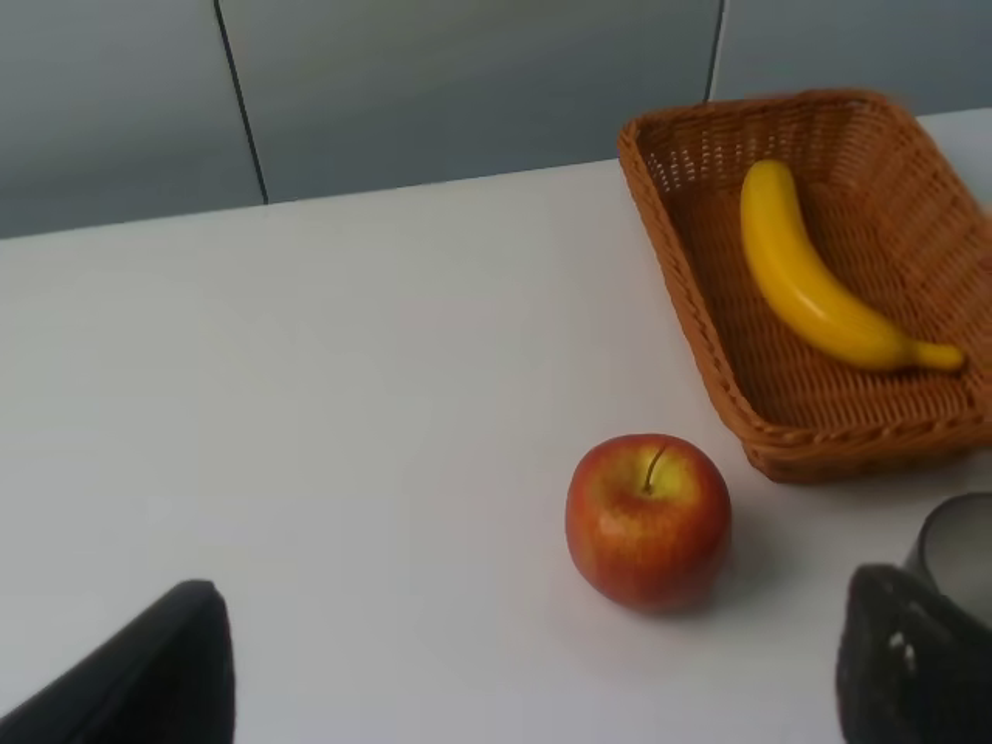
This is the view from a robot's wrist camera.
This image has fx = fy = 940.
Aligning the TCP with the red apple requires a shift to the right.
